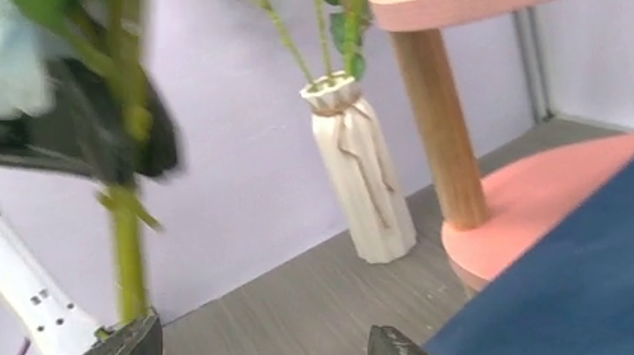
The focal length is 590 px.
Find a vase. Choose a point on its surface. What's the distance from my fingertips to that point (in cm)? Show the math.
Where the fingertips would meet: pixel (262, 335), depth ≈ 14.9 cm
Vase: pixel (347, 128), depth ≈ 68.1 cm
Forward = object depth − fingertip depth = 68.1 − 14.9 = 53.2 cm
Right of the fingertips ≈ 8.8 cm
Down from the fingertips ≈ -17.4 cm
Distance = √(forward² + right² + down²) = √(53.2² + 8.8² + (-17.4)²) = 56.7 cm
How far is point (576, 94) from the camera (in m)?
0.910
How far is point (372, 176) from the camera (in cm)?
70.9
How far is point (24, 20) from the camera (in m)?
0.171
